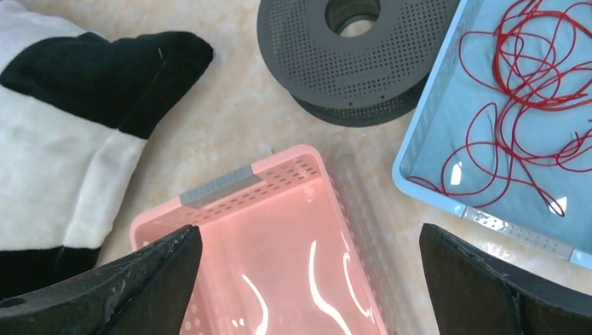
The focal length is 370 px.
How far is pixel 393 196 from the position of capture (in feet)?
1.251

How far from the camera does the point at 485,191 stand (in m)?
0.350

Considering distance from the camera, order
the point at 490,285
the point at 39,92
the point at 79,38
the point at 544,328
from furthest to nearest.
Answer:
the point at 79,38 → the point at 39,92 → the point at 490,285 → the point at 544,328

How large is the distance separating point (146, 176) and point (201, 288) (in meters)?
0.163

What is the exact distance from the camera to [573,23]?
1.130 feet

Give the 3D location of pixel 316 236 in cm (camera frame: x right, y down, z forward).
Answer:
(2.3, 7.5, 39.8)

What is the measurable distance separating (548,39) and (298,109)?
26.9cm

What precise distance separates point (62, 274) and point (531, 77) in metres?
0.548

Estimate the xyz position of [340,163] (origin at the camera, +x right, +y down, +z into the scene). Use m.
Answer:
(0.049, -0.005, 0.406)

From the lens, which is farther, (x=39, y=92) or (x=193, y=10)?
(x=193, y=10)

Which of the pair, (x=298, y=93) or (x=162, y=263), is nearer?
(x=162, y=263)

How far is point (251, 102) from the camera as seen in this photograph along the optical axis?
1.491 feet

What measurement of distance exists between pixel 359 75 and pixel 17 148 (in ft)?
1.072

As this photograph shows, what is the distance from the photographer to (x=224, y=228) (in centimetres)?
43.4

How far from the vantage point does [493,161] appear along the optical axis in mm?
352

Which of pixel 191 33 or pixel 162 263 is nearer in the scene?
pixel 162 263

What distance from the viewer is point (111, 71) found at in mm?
378

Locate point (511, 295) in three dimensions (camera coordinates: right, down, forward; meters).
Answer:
(0.047, 0.028, 0.076)

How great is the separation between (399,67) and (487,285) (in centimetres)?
27.9

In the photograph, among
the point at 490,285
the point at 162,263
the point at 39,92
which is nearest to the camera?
the point at 490,285

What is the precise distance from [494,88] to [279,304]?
317 millimetres

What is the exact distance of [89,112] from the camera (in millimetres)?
379

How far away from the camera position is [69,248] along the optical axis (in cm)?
42.1
